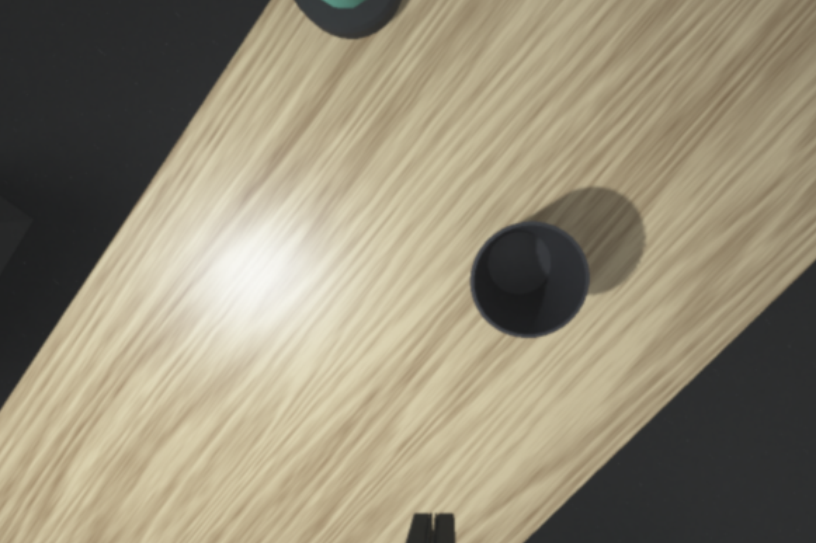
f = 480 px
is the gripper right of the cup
no
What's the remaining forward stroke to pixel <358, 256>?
about 32.4 centimetres
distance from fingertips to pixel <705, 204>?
about 39.7 centimetres
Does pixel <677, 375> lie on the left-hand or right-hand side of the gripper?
right
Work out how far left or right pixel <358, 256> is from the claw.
9.4 centimetres to the left
